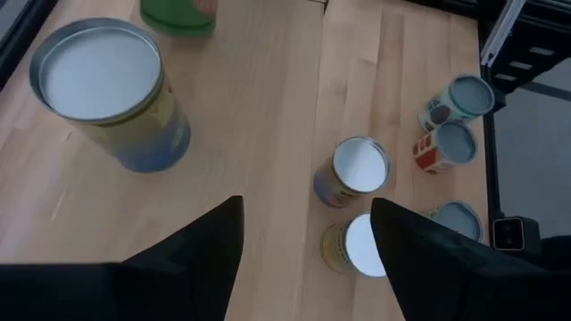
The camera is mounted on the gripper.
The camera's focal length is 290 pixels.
Prompt: how wide is the silver-topped can near [444, 150], more than 0.1 m?
Response: no

Prompt: how wide is the small grey-topped metal can near [465, 102], more than 0.03 m?
Response: yes

